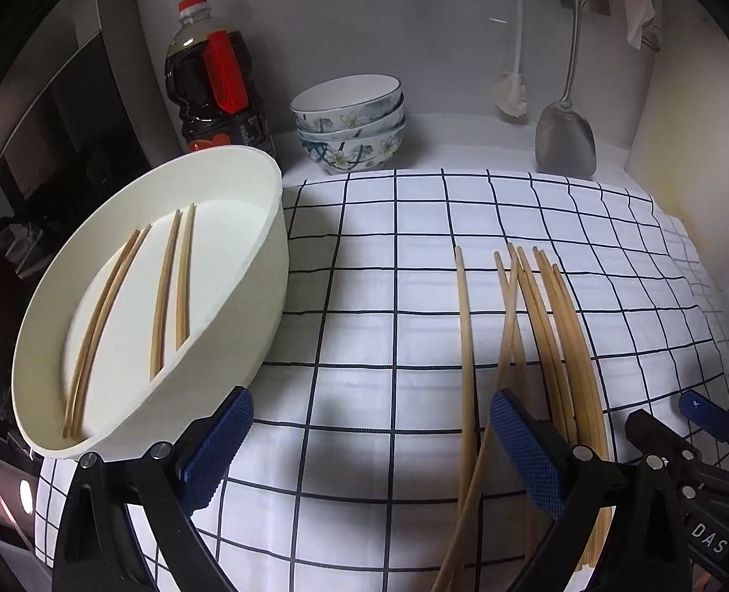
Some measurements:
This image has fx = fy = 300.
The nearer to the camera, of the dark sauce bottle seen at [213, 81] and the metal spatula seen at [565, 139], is the dark sauce bottle.
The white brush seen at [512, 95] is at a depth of 280 mm.
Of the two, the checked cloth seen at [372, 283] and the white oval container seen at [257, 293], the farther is the checked cloth.
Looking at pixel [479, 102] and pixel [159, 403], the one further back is pixel [479, 102].
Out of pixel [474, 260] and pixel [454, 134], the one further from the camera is pixel [454, 134].
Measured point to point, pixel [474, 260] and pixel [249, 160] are 197 mm apart.
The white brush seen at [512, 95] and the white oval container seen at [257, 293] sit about 380 mm from each other.
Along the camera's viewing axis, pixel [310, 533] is 114 mm out.
